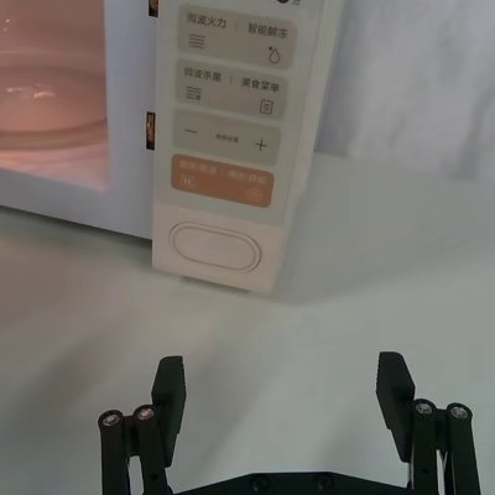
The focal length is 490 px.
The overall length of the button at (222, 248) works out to 5.6 cm.
